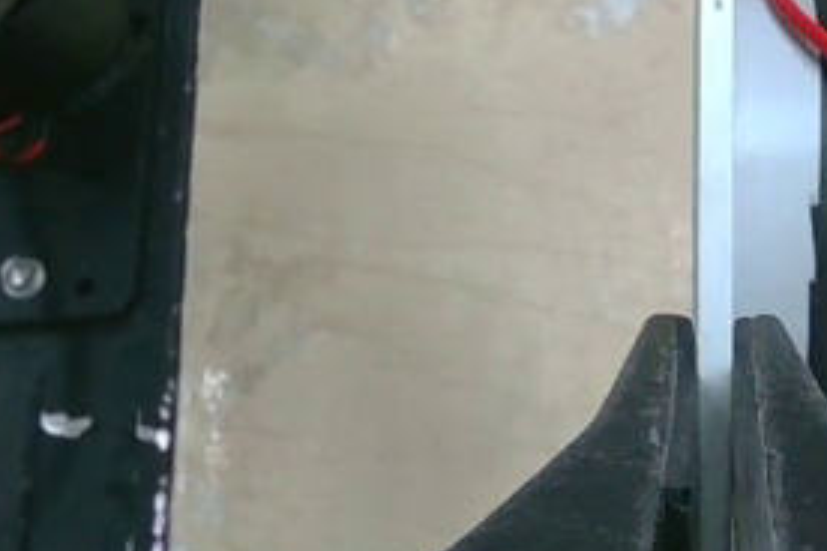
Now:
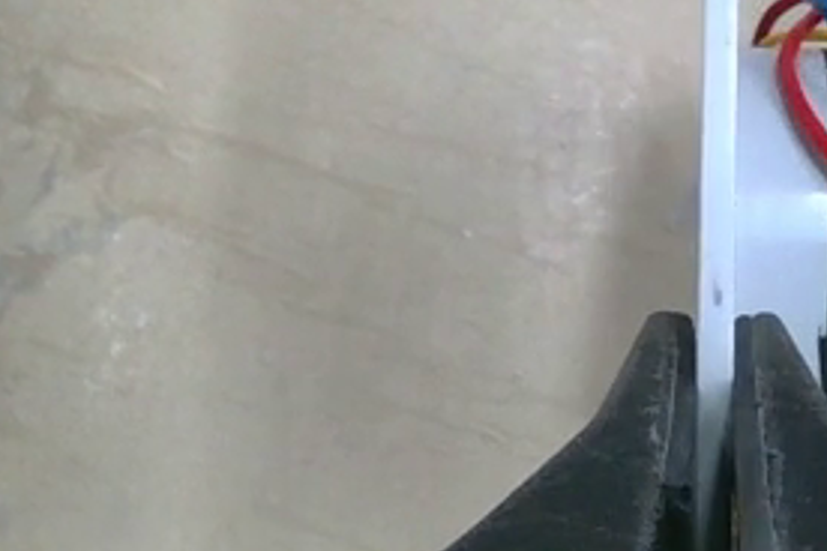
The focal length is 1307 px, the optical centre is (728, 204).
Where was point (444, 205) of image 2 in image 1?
[539, 292]
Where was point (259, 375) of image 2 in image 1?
[419, 434]
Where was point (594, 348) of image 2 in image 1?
hidden
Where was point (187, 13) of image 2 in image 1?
[336, 179]
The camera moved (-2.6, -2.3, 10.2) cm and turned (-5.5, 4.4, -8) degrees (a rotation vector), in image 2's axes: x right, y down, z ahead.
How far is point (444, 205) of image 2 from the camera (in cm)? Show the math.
Match in image 1: (539, 292)
Lens distortion: small
Corrected for the turn = (539, 292) rotated by (5.5, -4.4, 8) degrees = (434, 133)
Parallax in y = 133 - 205 = -72 px
Pixels from centre = 133 - 204 = -71 px
Depth = (focal length * move down - pixels from centre * move ahead) / parallax = (1307 * (-2.3) - (-71) * 10.2) / (-72) = (-3006.1 - (-724.2)) / (-72) = -2281.9 / (-72) = 31.7 cm
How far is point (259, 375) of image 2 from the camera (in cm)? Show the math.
Match in image 1: (419, 434)
Lens distortion: small
Corrected for the turn = (419, 434) rotated by (5.5, -4.4, 8) degrees = (294, 258)
Parallax in y = 258 - 375 = -117 px
Pixels from centre = 258 - 204 = 54 px
Depth = (focal length * move down - pixels from centre * move ahead) / parallax = (1307 * (-2.3) - 54 * 10.2) / (-117) = (-3006.1 - 550.8) / (-117) = -3556.9 / (-117) = 30.4 cm
